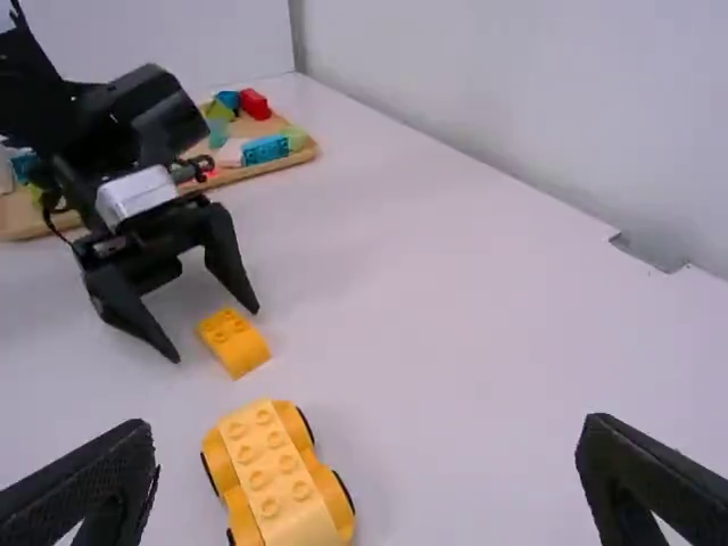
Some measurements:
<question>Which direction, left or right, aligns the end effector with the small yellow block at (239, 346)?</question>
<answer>left</answer>
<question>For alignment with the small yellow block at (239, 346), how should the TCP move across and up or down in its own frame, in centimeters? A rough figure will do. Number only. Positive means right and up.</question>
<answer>-9, -11</answer>
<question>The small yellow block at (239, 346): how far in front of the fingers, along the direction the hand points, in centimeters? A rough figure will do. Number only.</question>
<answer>20</answer>
